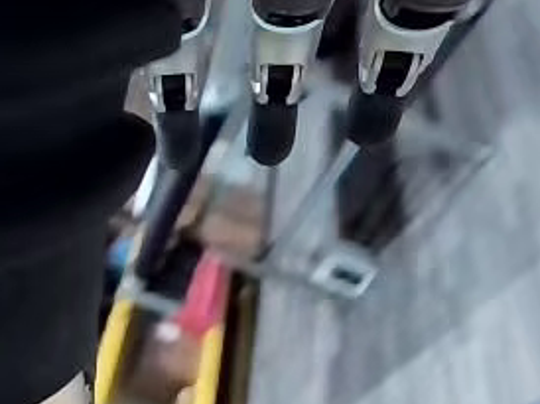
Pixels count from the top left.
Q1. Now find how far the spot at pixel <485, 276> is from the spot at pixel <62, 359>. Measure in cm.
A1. Approx. 126.8 cm

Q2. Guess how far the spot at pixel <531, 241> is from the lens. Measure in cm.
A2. Approx. 117.8 cm

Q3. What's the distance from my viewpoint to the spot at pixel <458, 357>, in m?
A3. Approx. 1.211 m

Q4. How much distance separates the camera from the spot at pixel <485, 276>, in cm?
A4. Approx. 124.9 cm

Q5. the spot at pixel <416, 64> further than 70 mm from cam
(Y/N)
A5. Y

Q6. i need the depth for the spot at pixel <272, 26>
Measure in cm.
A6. Approx. 15.2 cm

